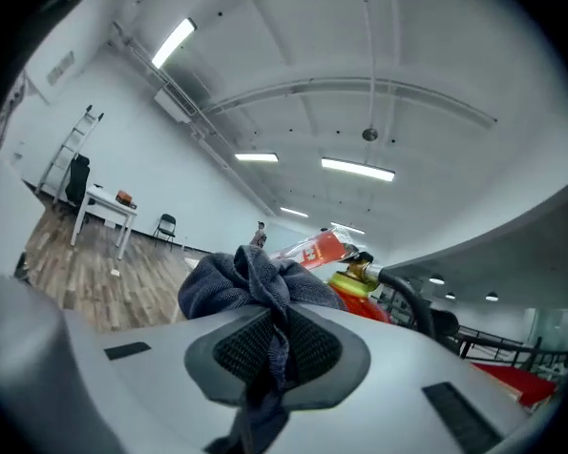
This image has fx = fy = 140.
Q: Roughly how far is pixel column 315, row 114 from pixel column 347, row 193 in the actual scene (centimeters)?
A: 268 centimeters
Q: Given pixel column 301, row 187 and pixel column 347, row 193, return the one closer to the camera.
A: pixel column 347, row 193
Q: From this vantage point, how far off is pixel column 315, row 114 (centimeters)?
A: 236 centimeters
